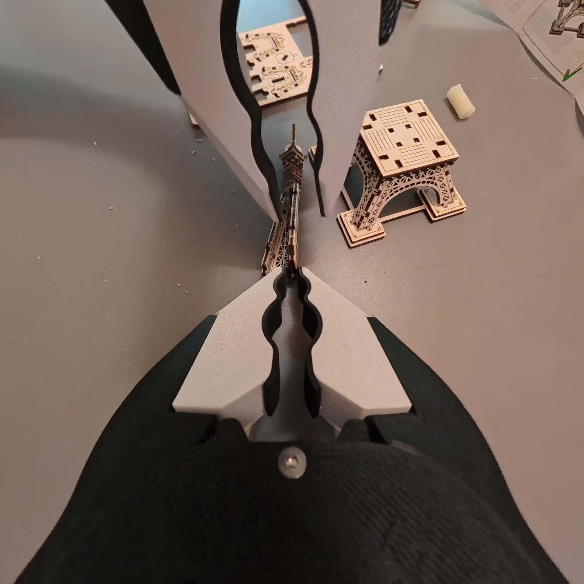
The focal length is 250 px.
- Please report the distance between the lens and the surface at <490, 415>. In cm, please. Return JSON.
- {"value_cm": 13.2}
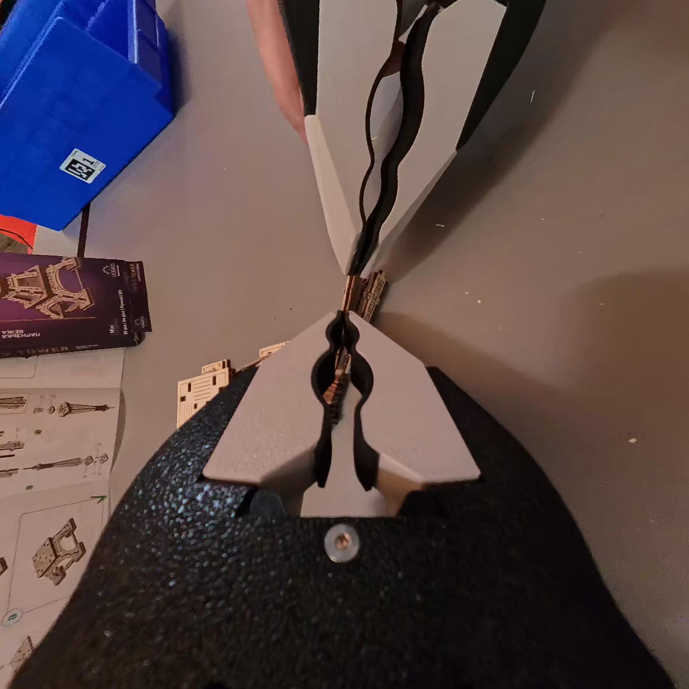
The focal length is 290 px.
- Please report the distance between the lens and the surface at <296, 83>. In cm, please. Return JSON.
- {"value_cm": 12.4}
